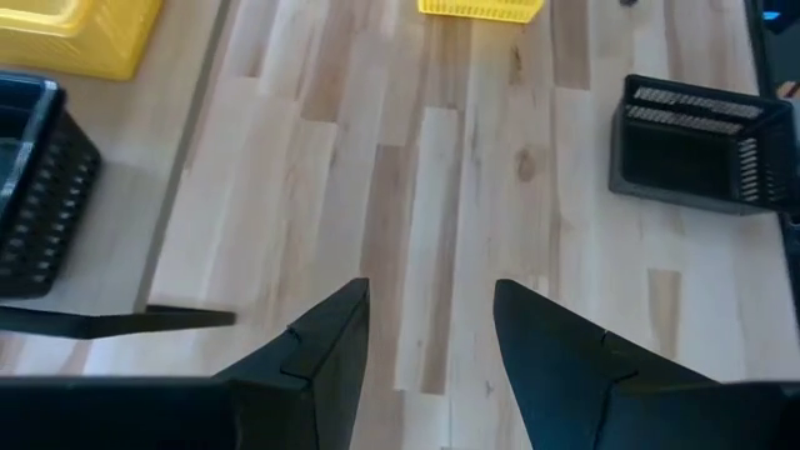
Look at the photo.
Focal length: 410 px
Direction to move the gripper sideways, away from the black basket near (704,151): left.
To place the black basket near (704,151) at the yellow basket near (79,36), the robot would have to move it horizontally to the left in the image.
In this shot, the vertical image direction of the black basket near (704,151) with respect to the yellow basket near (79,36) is down.
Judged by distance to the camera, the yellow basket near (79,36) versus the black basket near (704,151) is closer.
